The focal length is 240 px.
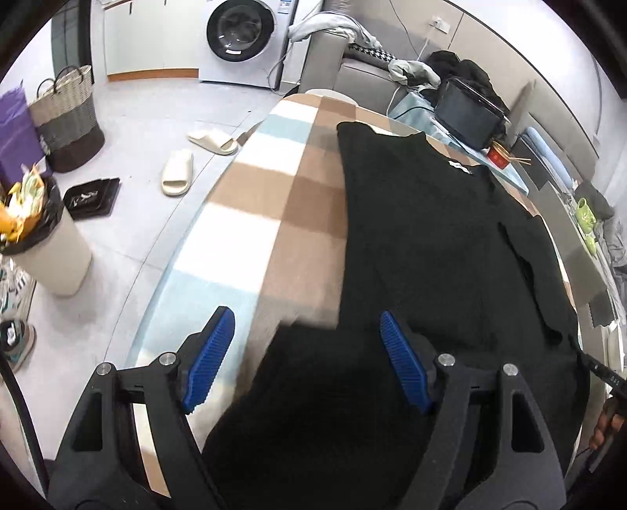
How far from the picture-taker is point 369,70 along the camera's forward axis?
101.5 cm

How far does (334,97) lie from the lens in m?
1.024

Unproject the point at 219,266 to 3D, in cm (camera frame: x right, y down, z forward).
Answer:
(-5.5, 1.6, 14.4)

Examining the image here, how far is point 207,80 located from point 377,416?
6.455 feet

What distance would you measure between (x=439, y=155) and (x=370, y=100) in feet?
3.512

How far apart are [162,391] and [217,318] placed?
4.8 cm

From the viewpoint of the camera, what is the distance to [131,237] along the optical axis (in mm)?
599

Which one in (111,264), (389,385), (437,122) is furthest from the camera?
(437,122)

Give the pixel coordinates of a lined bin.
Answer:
[47,243]

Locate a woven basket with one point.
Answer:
(68, 117)

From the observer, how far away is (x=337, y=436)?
0.087 metres

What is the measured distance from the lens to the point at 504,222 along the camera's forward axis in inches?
9.01

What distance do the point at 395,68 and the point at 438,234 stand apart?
132.5 centimetres

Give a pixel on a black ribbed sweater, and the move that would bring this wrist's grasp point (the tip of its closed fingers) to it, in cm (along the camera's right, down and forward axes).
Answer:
(423, 251), offset (9.2, -2.8, 3.8)

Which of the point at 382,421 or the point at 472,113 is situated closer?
the point at 382,421

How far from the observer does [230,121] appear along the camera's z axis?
3.499ft

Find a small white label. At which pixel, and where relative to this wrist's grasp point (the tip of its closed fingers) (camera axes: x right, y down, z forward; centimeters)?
(459,166), offset (24.5, -15.5, 17.7)

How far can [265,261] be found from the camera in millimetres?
153

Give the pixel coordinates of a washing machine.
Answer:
[241, 37]

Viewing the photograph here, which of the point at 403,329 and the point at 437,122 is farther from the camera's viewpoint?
the point at 437,122

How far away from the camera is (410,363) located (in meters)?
0.072

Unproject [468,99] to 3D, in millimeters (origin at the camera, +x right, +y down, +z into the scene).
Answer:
(581, -510, 585)
